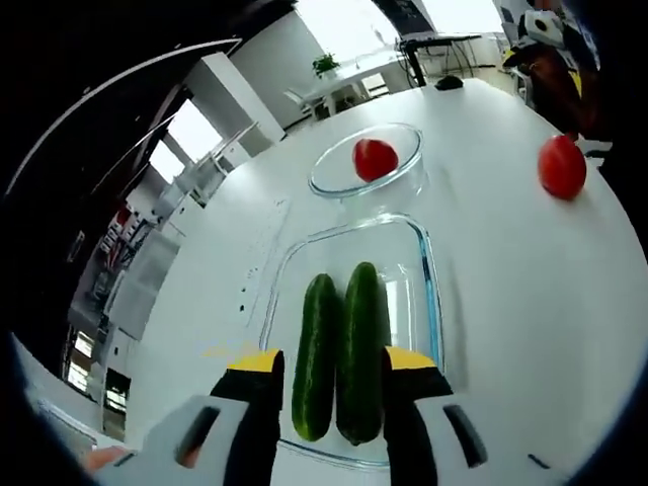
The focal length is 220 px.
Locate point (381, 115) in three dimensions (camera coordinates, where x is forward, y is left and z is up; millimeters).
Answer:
(495, -137, 354)

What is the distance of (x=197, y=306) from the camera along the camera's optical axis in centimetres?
38.1

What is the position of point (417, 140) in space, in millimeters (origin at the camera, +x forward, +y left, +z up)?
(232, -110, 134)

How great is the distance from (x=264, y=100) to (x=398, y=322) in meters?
5.251

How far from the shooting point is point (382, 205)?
288mm

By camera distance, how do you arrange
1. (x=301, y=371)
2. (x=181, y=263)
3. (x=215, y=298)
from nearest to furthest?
(x=301, y=371)
(x=215, y=298)
(x=181, y=263)

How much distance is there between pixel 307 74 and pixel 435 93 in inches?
169.80

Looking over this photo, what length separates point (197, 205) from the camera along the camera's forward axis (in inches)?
78.57

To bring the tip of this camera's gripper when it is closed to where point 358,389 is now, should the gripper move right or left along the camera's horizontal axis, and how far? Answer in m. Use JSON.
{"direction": "right", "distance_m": 0.022}

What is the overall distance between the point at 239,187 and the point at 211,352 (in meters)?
0.590

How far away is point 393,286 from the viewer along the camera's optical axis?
0.209 m

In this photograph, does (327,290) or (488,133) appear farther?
(488,133)

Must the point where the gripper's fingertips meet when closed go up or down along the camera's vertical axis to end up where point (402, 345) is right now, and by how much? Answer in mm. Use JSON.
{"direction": "down", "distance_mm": 38}

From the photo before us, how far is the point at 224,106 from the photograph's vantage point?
116.21 inches

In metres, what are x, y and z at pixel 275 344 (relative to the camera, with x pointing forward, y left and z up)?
(0.234, 0.067, -0.120)

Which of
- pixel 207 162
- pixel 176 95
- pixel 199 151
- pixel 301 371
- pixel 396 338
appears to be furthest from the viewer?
pixel 199 151

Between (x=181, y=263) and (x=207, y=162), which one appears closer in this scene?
(x=181, y=263)

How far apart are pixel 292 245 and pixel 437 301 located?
231 mm

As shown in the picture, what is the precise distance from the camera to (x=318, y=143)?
22.37 inches

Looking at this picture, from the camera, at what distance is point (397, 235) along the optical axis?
0.244m

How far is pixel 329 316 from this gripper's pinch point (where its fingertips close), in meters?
0.063

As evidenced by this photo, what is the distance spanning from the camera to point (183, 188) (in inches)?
76.36

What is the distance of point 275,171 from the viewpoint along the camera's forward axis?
59.2 cm

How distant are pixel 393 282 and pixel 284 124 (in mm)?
5178

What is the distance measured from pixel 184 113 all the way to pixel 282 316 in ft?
18.520

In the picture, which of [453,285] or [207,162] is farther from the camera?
[207,162]

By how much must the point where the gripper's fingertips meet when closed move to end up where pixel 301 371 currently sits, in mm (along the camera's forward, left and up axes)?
(24, 21, -49)
